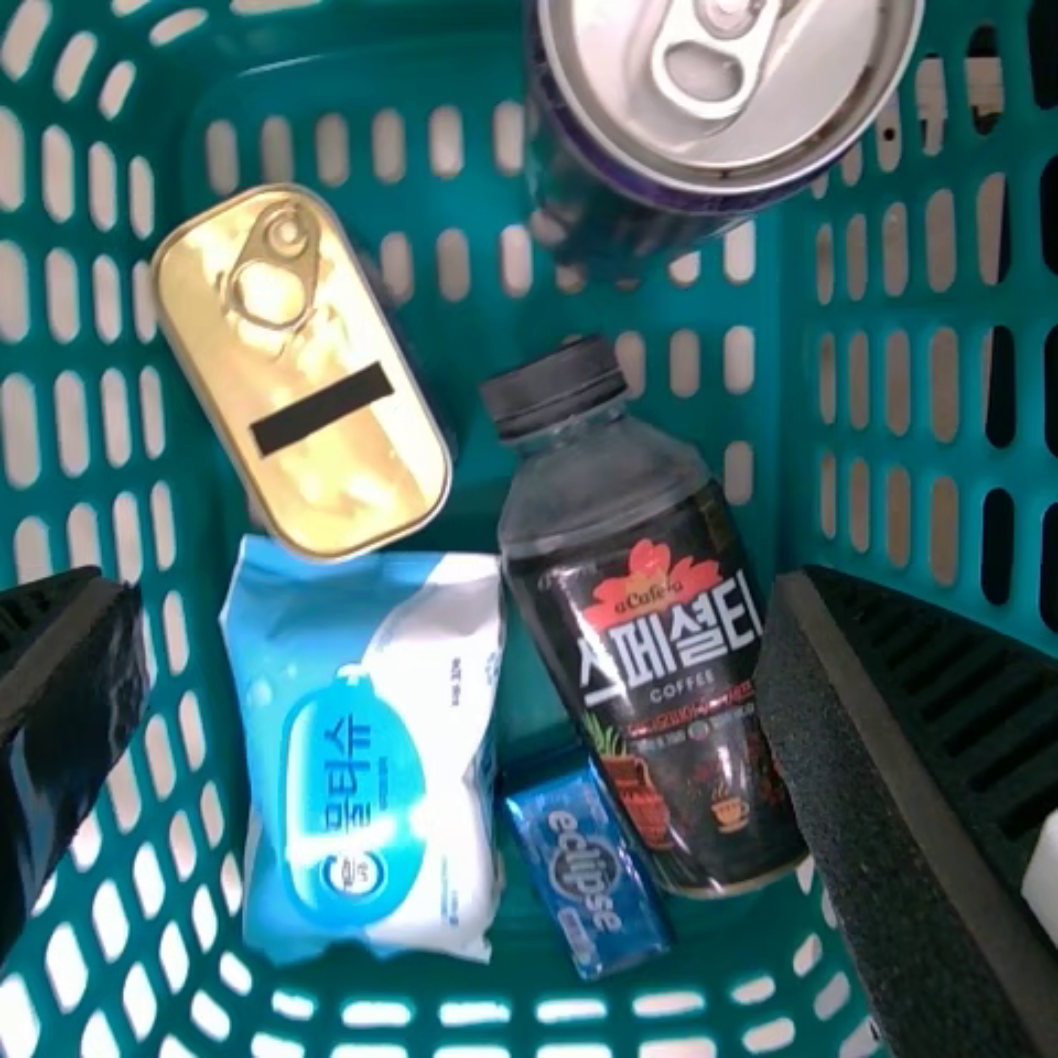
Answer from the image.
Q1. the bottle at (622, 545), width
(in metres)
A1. 0.060 meters

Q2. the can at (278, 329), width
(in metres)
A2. 0.057 meters

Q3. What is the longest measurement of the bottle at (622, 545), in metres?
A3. 0.160 meters

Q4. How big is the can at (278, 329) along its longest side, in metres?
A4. 0.100 meters

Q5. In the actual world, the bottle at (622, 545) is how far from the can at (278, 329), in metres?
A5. 0.110 meters

